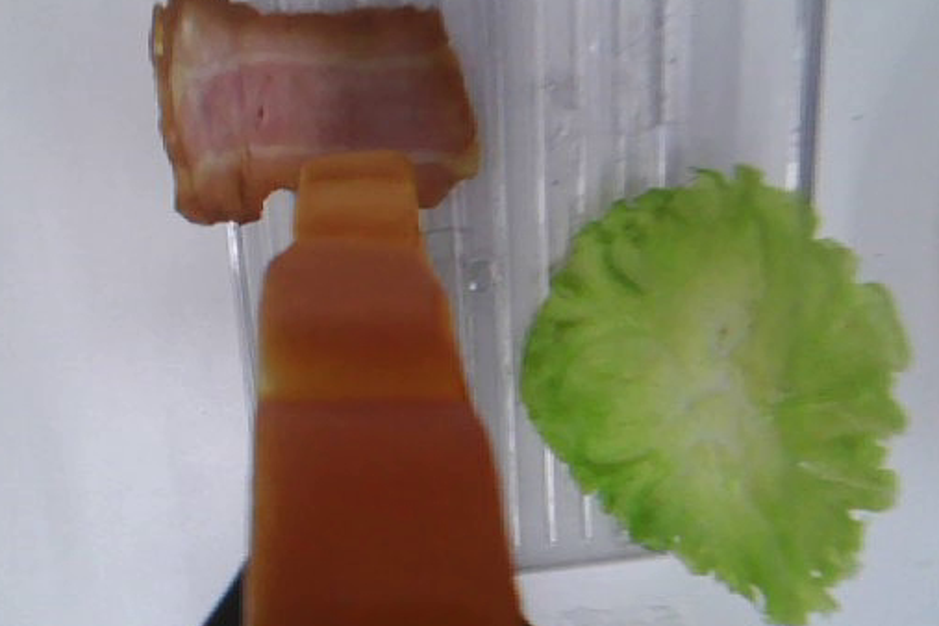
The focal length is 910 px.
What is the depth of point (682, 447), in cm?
26.3
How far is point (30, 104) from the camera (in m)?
0.244
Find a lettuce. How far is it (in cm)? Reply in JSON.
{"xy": [712, 356], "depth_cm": 24.3}
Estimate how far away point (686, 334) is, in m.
0.248
